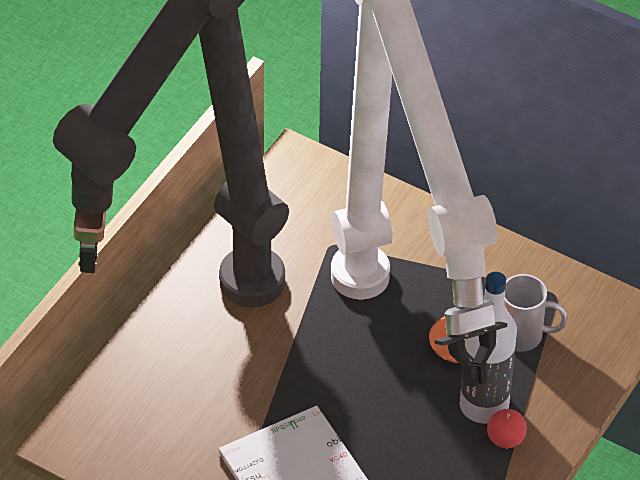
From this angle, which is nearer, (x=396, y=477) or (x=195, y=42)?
(x=396, y=477)

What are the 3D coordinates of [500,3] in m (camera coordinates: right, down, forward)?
(0.282, -0.370, 4.409)

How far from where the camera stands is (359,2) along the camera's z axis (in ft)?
12.87

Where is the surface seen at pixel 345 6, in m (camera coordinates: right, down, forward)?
(0.042, -0.383, 4.618)

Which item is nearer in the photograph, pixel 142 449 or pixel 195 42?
pixel 142 449

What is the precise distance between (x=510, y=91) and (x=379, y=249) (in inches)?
13.16

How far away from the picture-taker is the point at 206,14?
3891 mm

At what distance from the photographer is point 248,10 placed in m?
5.73

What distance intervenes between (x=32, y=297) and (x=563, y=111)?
4.001 feet

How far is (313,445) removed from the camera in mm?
4266

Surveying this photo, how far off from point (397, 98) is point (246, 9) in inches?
42.67

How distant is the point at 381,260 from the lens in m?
4.47

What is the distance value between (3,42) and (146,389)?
149.7cm

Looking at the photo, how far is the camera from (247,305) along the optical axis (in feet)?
14.60

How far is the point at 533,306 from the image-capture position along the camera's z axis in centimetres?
441.4

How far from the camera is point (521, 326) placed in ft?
14.29

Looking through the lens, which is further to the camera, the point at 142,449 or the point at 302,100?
the point at 302,100

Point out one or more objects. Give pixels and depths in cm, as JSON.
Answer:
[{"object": "bottle", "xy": [498, 364], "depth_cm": 420.4}]
